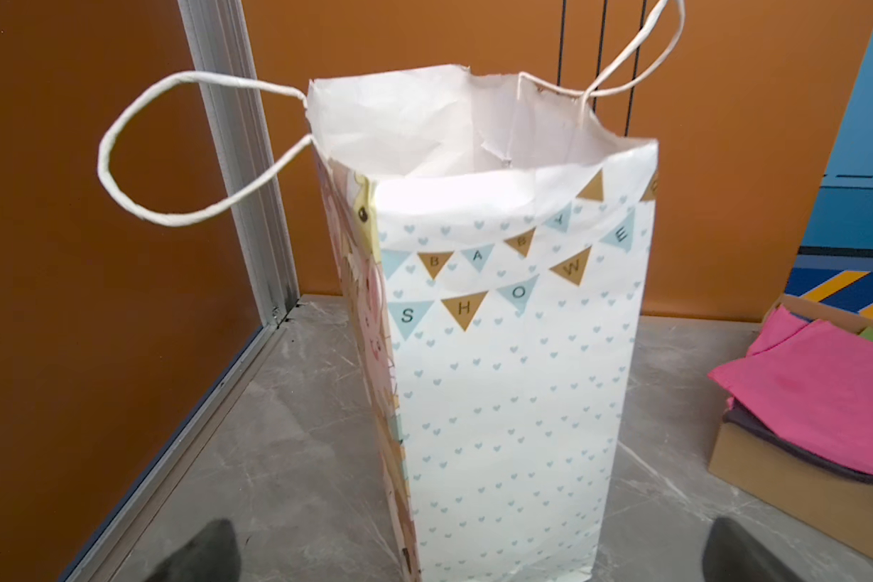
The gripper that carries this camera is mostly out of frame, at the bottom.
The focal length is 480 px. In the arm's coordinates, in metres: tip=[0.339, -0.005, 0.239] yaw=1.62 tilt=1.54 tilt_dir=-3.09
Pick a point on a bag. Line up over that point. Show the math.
Bag: at (510, 408)
Spot straight below the gripper: below the image
Error right in the image: about 0.020 m
Error up in the image: about 0.103 m
Image right, in the arm's axes = (cos(yaw), sin(yaw)) = (cos(1.62), sin(1.62)) = (-0.049, 0.999)
Image up, in the arm's axes = (-sin(yaw), cos(yaw)) = (-0.999, -0.049)
Move = error right * image right + error up * image up = 0.020 * (-0.049, 0.999) + 0.103 * (-0.999, -0.049) = (-0.104, 0.015) m
Goal = tip + move = (0.339, -0.005) + (-0.104, 0.015) = (0.235, 0.010) m
Length of the move = sqrt((-0.104)^2 + 0.015^2) = 0.105 m
Lined up already (within 0.02 m)? 0.105 >= 0.02, so no
